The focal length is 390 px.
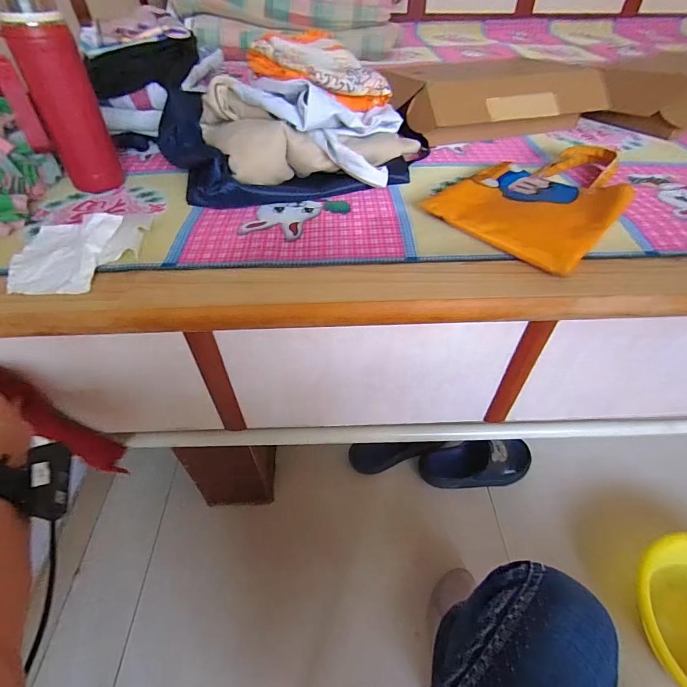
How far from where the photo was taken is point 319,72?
0.507 m

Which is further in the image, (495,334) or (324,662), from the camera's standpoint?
(324,662)

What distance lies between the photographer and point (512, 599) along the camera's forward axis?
1.343 ft

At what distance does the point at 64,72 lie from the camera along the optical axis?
1.700 ft

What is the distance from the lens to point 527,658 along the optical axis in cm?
36.6

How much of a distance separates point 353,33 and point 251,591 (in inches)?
64.30

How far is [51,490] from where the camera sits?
356 millimetres

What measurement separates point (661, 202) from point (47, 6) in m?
0.864

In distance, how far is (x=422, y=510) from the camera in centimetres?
89.7

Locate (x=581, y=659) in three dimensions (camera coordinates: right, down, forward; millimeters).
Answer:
(224, 298, 362)

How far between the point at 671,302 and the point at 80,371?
2.586ft

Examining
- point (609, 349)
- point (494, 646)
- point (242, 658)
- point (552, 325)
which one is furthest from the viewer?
point (242, 658)

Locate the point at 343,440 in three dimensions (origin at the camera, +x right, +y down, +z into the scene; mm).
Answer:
(1, 190, 759)

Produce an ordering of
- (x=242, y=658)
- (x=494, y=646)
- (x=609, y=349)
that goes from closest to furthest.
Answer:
(x=494, y=646) < (x=609, y=349) < (x=242, y=658)

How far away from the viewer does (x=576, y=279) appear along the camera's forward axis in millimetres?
429

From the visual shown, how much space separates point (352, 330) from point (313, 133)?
0.299 m

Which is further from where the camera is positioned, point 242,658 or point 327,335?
point 242,658

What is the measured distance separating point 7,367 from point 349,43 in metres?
1.376

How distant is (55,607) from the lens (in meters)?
0.799

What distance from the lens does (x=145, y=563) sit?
0.853 m

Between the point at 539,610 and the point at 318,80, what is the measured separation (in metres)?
0.670

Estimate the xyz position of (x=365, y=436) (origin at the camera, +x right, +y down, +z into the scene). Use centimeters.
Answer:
(4.3, 18.3, 75.9)

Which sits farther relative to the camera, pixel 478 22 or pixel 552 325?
pixel 478 22
